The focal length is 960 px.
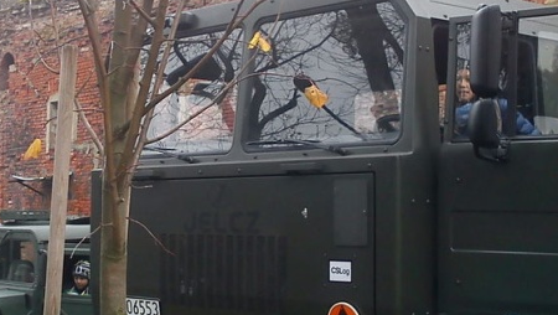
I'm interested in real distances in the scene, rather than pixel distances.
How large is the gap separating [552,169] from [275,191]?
132 centimetres

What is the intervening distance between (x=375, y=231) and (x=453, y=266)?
0.45 m

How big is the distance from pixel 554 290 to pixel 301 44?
5.92ft

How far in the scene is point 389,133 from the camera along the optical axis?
186 inches

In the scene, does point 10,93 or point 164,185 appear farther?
point 10,93

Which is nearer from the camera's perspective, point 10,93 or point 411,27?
point 411,27

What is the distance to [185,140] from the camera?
18.5 ft

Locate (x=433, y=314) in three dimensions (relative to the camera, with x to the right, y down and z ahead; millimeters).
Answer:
(732, 752, 4669)

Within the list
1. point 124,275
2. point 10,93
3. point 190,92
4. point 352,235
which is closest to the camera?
point 124,275

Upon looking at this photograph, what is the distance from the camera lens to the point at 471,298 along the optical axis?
4711 millimetres

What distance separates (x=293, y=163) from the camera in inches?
192

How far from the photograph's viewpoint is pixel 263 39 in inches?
188

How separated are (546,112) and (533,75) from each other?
0.21 meters

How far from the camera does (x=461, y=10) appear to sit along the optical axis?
5227mm

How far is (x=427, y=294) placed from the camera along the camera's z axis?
464cm

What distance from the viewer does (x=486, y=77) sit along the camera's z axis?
4446 mm

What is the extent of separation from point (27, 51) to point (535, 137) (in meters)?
14.3

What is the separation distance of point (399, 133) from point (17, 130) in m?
14.1

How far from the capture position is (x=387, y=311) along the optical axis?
14.7ft

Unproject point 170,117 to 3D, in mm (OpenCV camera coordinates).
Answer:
(-675, -252, 5934)

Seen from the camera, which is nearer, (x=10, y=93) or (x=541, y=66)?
(x=541, y=66)

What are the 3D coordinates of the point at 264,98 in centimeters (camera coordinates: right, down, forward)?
(-8, -32, 529)

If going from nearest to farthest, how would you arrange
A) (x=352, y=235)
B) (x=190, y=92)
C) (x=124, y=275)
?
(x=124, y=275)
(x=352, y=235)
(x=190, y=92)
